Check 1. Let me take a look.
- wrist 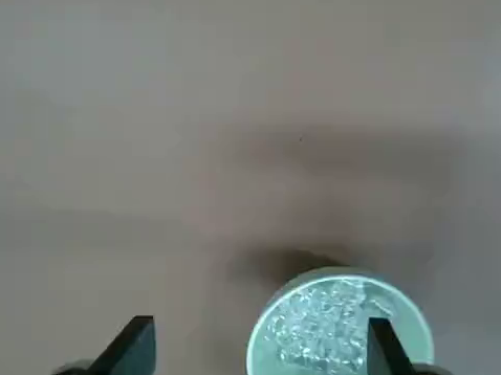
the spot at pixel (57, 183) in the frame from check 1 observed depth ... 11.7 inches
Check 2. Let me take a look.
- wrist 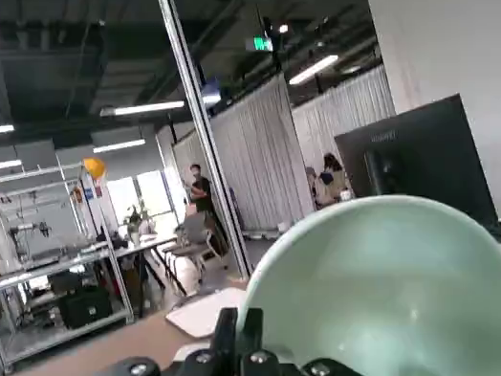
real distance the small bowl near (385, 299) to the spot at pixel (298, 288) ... 1.8 inches
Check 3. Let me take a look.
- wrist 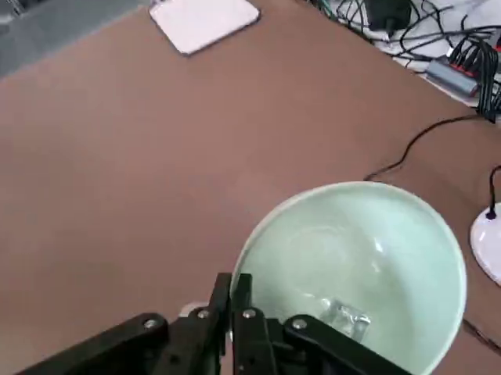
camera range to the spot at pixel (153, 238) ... 20.1 inches
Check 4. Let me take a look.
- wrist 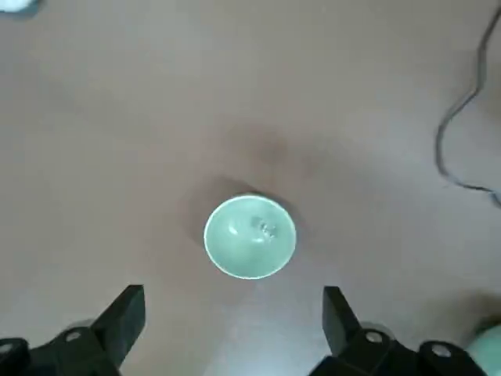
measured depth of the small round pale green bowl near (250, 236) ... 17.5 inches
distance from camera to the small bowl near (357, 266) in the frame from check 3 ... 7.3 inches
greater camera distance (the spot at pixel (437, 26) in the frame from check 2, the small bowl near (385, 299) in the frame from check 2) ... the spot at pixel (437, 26) in the frame from check 2
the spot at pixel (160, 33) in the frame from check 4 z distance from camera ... 15.0 inches
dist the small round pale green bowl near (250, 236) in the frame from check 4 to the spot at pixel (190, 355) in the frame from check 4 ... 10.0 inches
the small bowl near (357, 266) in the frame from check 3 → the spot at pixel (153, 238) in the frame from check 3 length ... 15.7 inches
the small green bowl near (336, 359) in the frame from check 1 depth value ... 11.1 inches
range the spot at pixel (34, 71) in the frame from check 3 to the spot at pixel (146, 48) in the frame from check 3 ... 13.6 inches
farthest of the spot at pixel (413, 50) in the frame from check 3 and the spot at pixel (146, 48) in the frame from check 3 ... the spot at pixel (146, 48) in the frame from check 3
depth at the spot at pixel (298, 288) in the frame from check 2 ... 6.7 inches
